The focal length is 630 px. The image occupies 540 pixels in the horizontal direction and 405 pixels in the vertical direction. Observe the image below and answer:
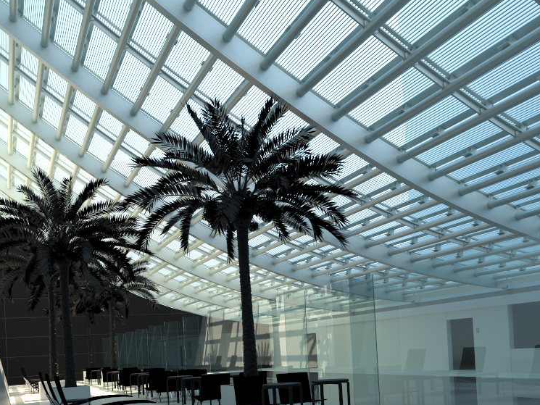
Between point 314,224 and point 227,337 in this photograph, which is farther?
point 227,337

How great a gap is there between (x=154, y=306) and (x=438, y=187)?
65.4ft

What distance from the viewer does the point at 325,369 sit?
12732 mm

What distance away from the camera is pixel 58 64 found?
19.2 metres

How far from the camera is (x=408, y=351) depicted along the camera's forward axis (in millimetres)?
10088

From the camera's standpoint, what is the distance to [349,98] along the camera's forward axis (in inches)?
584

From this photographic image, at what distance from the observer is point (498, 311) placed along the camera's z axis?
8281 mm

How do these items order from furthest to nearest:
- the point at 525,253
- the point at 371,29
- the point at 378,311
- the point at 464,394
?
the point at 371,29 > the point at 378,311 > the point at 464,394 > the point at 525,253

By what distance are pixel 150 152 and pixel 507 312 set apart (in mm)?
15264

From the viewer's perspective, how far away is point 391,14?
1161 centimetres

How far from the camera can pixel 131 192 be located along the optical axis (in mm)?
25363

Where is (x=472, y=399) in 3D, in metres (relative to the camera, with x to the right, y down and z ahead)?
(2.89, 2.76, 8.57)

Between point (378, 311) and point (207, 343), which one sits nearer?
point (378, 311)

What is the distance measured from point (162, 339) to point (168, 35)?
47.2ft

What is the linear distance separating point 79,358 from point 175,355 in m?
19.6

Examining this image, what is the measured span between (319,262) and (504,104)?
44.4 feet

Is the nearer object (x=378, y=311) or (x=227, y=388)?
(x=378, y=311)

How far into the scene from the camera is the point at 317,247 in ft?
76.0

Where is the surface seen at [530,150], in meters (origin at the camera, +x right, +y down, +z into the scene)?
(5.65, -1.12, 14.03)

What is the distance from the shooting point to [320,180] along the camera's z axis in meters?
18.3

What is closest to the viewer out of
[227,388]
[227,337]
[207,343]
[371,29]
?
[371,29]

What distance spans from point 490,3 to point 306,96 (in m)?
5.17

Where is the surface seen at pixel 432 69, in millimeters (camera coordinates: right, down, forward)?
(3058, -2446, 12568)
